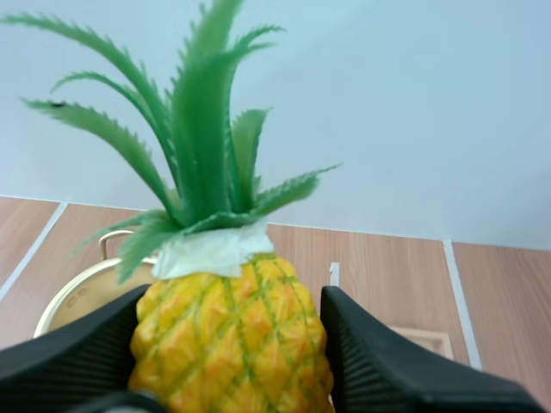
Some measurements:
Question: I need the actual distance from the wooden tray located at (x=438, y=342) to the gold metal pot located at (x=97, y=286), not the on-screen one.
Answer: about 15.6 inches

